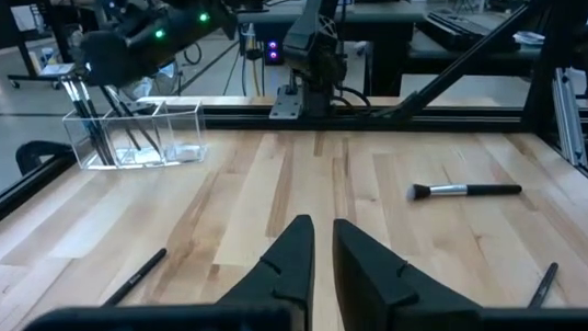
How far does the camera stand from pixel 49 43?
12.039ft

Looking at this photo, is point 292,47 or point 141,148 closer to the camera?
point 141,148

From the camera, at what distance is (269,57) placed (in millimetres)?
922

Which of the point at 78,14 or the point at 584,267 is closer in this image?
the point at 584,267

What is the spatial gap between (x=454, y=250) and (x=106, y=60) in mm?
416

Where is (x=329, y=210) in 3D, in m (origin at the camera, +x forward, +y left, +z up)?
(0.407, -0.040, -0.052)

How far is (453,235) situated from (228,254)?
0.232 meters

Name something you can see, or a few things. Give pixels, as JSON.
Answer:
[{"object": "clear cup", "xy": [136, 135]}]

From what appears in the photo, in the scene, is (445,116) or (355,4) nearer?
(445,116)

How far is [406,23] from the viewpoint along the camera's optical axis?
0.810 m

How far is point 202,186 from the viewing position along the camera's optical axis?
1.512 ft

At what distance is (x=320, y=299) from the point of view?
298 millimetres

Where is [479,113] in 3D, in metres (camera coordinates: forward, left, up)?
(0.604, -0.317, 0.089)

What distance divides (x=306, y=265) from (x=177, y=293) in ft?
0.897

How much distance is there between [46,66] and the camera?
3584 millimetres

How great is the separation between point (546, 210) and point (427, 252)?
0.552 ft

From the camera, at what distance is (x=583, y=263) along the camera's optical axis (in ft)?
1.068

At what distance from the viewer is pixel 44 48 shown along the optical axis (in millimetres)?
3632
